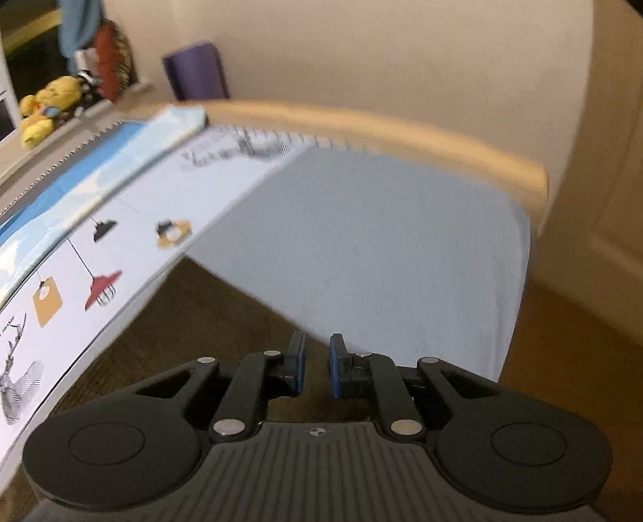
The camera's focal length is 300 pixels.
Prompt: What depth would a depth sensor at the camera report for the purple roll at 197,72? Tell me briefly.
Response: Along the camera's viewing axis, the purple roll at 197,72 is 94.8 cm out.

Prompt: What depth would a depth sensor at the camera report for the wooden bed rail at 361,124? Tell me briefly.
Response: Along the camera's viewing axis, the wooden bed rail at 361,124 is 46.9 cm out.

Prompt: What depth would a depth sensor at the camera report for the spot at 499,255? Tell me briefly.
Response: Along the camera's viewing axis, the spot at 499,255 is 30.2 cm out.

